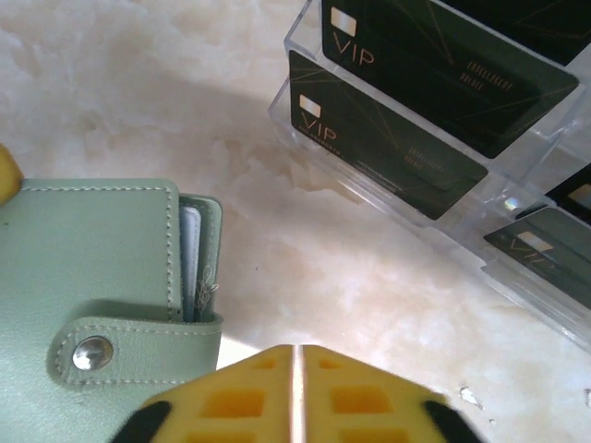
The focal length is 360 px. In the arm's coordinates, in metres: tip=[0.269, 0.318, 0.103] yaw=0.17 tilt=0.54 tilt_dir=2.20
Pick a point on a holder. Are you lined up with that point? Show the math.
Holder: at (84, 268)
Spot straight below the gripper: (344, 301)
Error right in the image ≈ -0.061 m
Error up in the image ≈ 0.024 m
Image right, in the arm's axes = (cos(yaw), sin(yaw)) = (cos(0.17), sin(0.17)) = (0.986, 0.169)
Image up, in the arm's axes = (-sin(yaw), cos(yaw)) = (-0.169, 0.986)
Move = error right · image right + error up · image up = -0.061 · (0.986, 0.169) + 0.024 · (-0.169, 0.986) = (-0.064, 0.013) m
Goal = tip + move = (0.269, 0.318) + (-0.064, 0.013) = (0.205, 0.331) m
Distance to move = √((-0.064)² + 0.013²) = 0.065 m
Lined up (within 0.02 m)? 0.065 ≥ 0.02, so no
